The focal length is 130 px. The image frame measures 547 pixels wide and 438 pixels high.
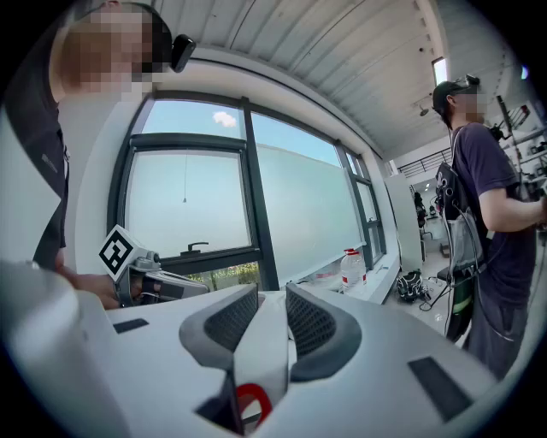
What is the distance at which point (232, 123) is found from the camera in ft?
3.28

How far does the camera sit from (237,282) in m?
0.81

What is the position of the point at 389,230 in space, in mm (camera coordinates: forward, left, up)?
(2032, -2337, -221)

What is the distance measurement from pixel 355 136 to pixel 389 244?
2171 mm

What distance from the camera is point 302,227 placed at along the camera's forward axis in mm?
1169

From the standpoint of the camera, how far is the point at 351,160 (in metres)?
2.26

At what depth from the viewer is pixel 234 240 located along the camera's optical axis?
2.703 feet

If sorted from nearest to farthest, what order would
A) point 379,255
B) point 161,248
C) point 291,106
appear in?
point 161,248 → point 291,106 → point 379,255

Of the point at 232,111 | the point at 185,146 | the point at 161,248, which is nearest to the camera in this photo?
the point at 161,248

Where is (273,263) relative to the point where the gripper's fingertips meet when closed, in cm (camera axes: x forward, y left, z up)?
(72.7, -2.2, -23.8)

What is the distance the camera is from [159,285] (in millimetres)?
141

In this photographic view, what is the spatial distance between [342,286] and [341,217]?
0.84 m

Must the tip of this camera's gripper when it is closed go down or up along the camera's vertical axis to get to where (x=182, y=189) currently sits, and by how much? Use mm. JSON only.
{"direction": "up", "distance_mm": 247}

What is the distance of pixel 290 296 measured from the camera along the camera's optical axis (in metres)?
0.10

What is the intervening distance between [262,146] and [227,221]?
80.5cm

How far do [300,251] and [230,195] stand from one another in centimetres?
74.6

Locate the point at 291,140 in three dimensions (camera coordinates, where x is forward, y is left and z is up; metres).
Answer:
(1.405, -0.243, 0.950)

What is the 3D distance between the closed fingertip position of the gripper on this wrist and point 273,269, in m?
0.77

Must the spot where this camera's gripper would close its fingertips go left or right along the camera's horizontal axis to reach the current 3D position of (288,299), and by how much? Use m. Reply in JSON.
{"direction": "right", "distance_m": 0.021}

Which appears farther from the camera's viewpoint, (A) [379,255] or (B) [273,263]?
(A) [379,255]

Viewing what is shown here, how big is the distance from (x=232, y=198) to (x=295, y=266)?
74.1cm

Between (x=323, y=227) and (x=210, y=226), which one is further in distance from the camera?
(x=323, y=227)

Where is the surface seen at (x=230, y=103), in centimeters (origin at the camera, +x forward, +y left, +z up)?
(100.8, 41.9, 117.9)

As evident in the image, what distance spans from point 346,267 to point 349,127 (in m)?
2.21

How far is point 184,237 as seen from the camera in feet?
2.25

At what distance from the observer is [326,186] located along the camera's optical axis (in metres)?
1.51
